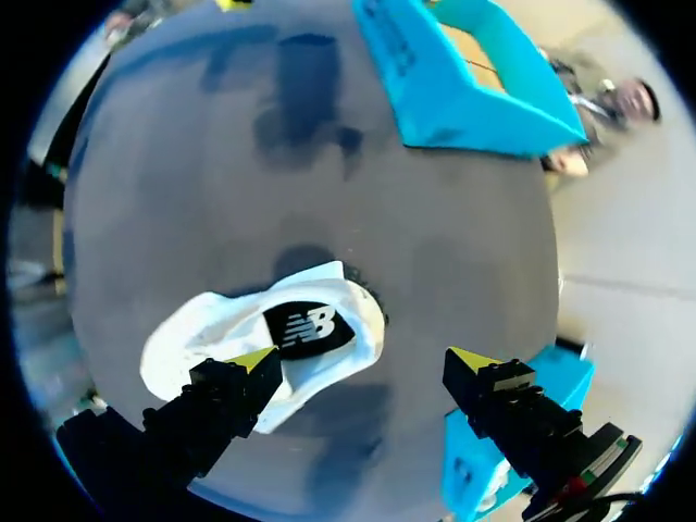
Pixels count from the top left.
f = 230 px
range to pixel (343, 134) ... 0.24 metres.
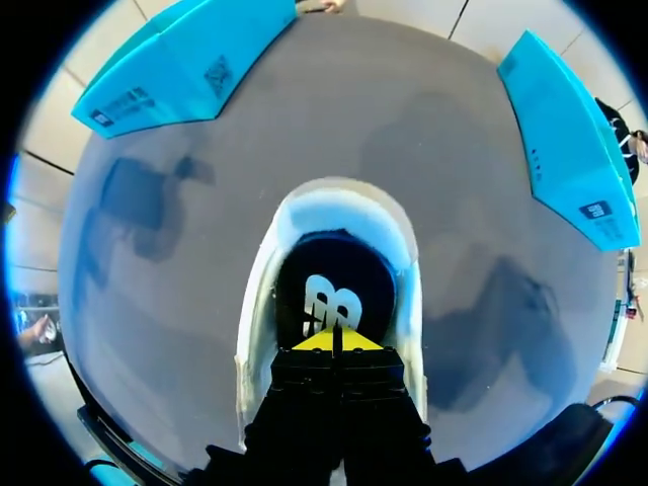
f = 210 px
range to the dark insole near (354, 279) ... 0.09 metres.
